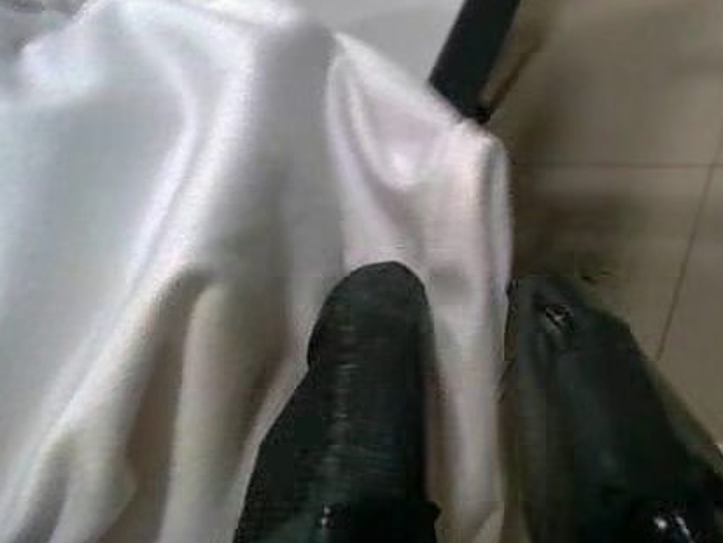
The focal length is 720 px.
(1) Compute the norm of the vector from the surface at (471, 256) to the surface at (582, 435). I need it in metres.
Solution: 0.042 metres.
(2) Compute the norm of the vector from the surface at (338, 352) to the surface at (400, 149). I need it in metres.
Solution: 0.052 metres.
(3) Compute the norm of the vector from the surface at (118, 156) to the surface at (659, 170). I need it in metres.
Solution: 0.946 metres.
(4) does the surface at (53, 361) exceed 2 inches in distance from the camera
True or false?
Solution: True.
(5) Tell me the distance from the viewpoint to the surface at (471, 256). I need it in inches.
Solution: 4.0 inches.
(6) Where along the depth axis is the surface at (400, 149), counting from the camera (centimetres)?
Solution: 11.6 centimetres.
